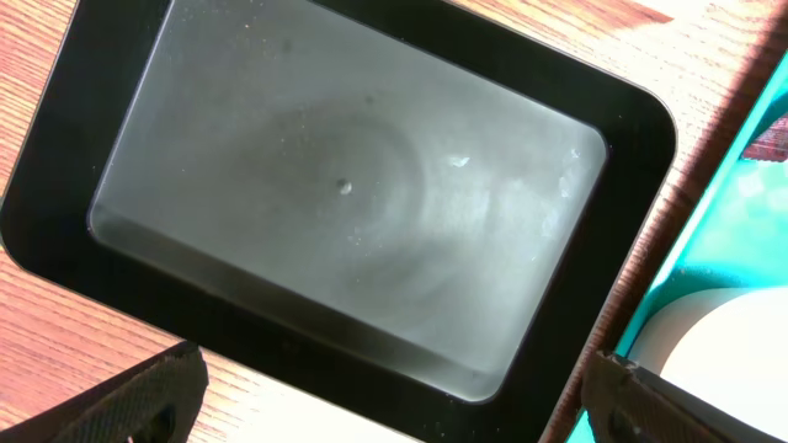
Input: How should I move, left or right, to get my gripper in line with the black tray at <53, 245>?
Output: The lateral correction needed for the black tray at <53, 245> is to the left.
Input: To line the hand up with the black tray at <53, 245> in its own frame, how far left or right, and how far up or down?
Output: The in-plane displacement from the gripper axis to the black tray at <53, 245> amounts to 174 mm to the left and 27 mm down.
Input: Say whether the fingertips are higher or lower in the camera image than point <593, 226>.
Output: The fingertips are lower in the camera image.
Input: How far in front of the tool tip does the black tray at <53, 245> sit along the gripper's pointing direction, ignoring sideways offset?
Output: Ignoring sideways offset, the black tray at <53, 245> is ahead of the fingertips along the approach axis by 105 mm.
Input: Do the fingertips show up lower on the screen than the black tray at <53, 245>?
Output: Yes.
